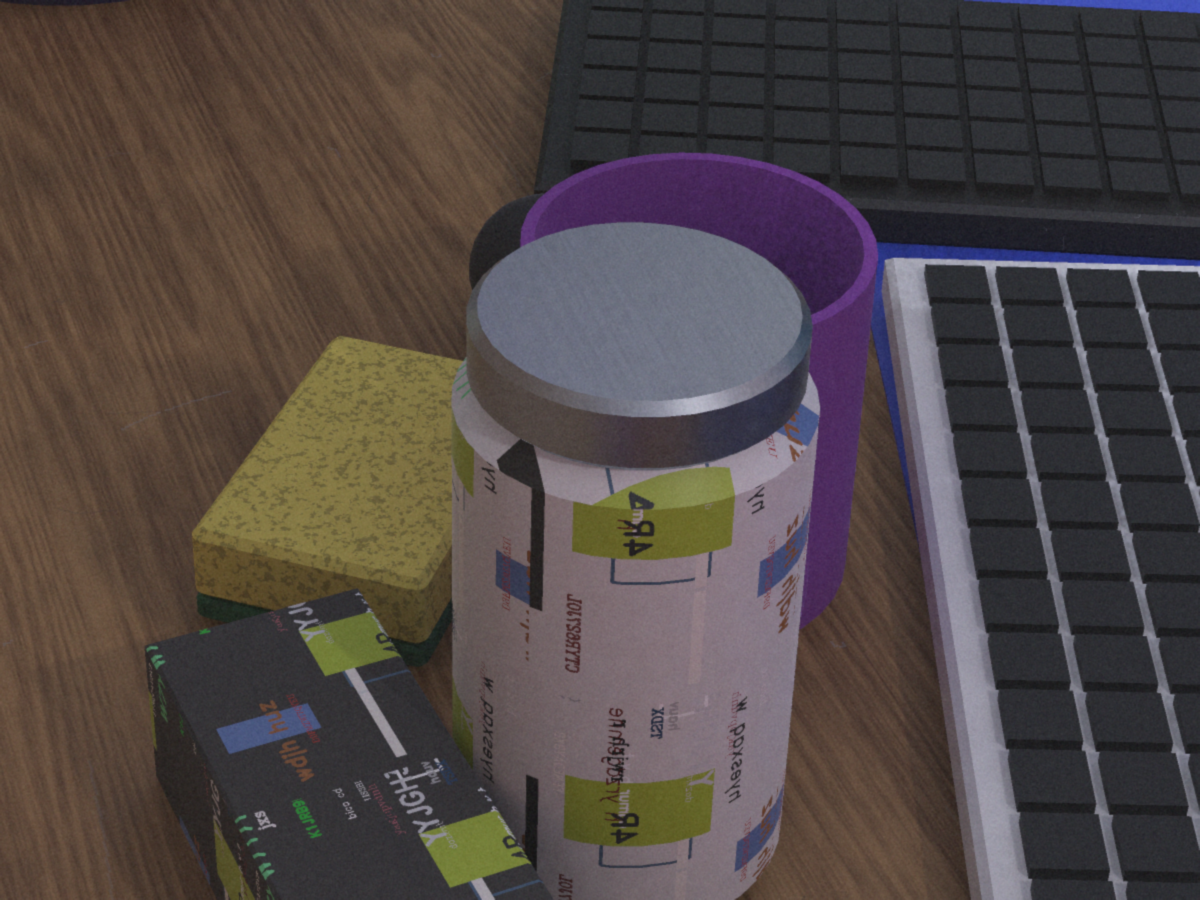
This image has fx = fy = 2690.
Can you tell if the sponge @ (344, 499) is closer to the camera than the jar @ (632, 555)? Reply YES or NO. NO
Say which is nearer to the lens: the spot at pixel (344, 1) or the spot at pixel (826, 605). The spot at pixel (826, 605), by the look of it.
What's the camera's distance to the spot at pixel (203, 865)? The depth is 55.1 cm.
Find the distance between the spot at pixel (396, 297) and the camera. I'd estimate 73.0 cm.
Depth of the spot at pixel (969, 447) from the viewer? 65.1 cm, roughly.
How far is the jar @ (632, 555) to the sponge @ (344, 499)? My estimate is 15.1 cm.
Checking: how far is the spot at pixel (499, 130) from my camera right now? It's about 80.6 cm away.
